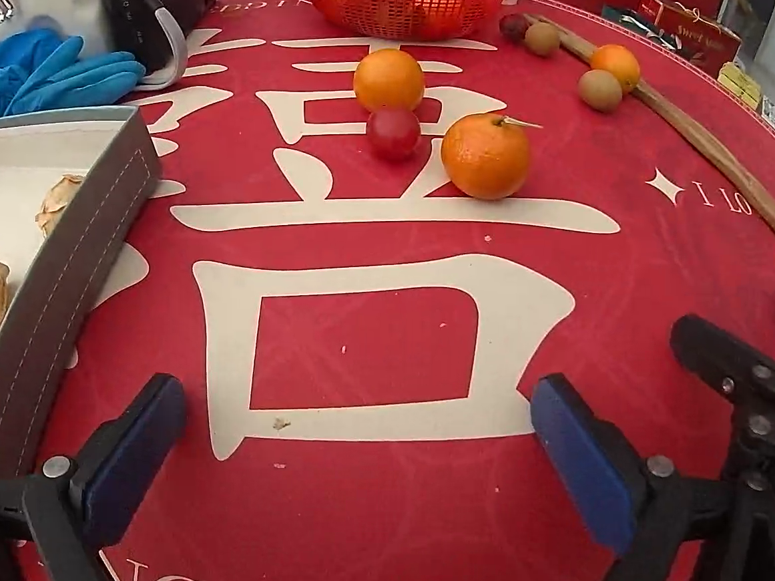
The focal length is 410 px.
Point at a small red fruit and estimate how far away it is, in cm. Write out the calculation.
Location: (392, 131)
Edge pixels: (366, 134), (420, 134)
Size in the image = 420 - 366 = 54 px
Actual size ≈ 2.2 cm
Depth = focal length * actual size / size in the image = 410 * 2.2 / 54 = 16.7 cm
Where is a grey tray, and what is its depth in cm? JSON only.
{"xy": [87, 240], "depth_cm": 11.8}
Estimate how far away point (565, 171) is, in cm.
17.0
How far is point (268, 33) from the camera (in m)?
0.257
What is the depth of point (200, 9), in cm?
27.2
